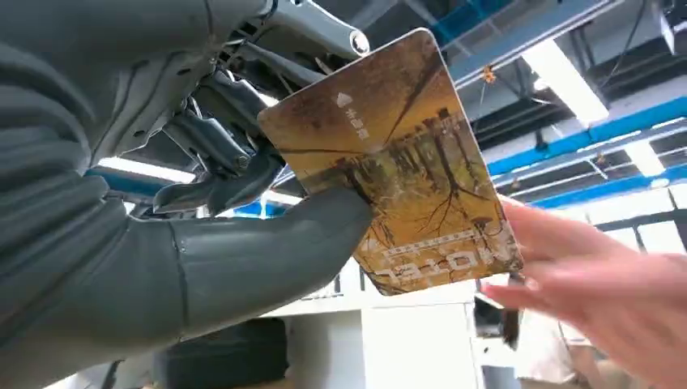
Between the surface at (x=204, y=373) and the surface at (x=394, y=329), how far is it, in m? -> About 0.374 m
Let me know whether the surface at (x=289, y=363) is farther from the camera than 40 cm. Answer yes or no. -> Yes
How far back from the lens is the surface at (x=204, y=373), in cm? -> About 58.1 cm
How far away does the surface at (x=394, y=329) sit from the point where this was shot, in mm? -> About 391 mm
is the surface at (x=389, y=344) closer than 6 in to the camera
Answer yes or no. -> No
